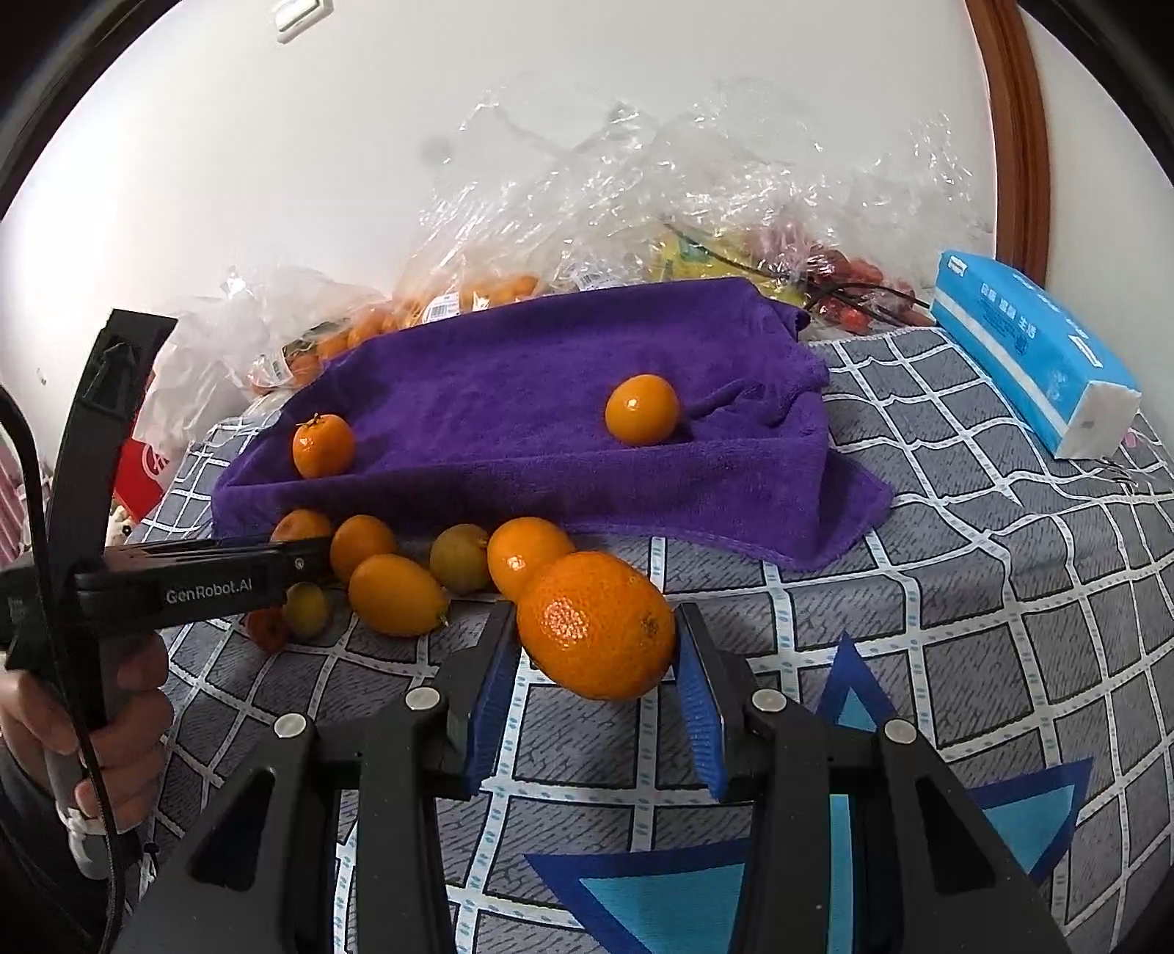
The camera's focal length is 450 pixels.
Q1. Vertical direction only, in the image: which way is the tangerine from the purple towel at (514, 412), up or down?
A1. down

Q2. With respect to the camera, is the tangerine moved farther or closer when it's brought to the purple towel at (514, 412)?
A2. farther

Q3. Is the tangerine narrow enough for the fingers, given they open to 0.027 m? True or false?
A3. False

